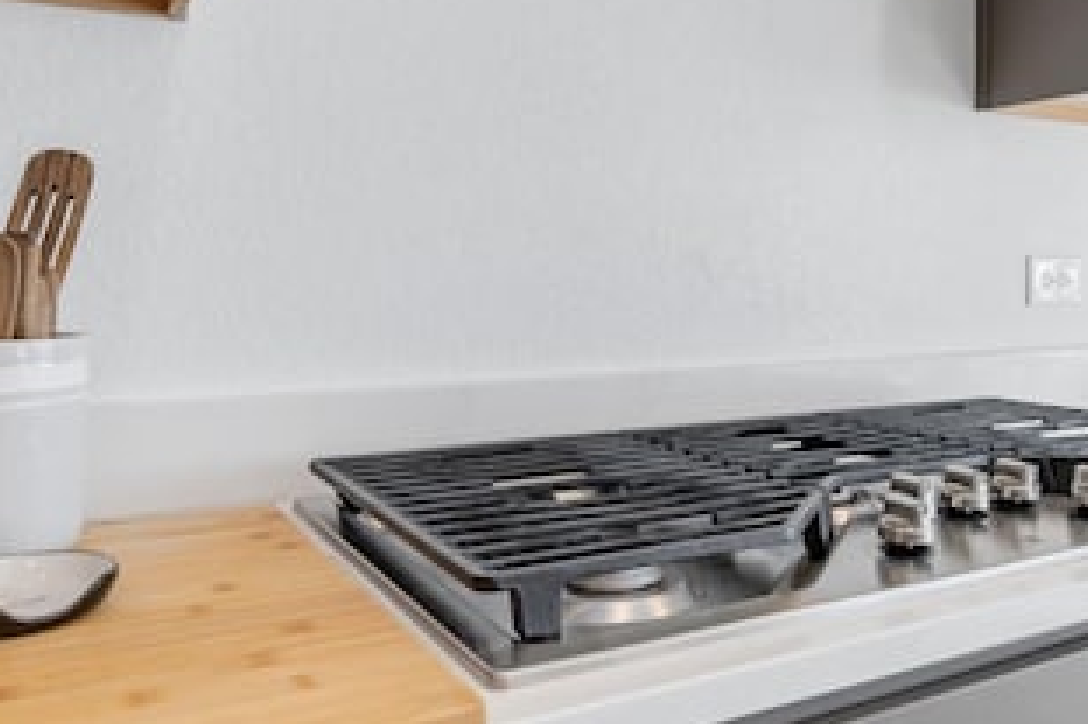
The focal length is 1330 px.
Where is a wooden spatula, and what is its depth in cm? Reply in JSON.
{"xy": [54, 208], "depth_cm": 103.5}
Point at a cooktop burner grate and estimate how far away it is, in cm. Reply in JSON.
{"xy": [718, 491], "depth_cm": 104.2}
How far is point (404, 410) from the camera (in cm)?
129.8
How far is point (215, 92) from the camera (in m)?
1.212
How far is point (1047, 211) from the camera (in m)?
1.864
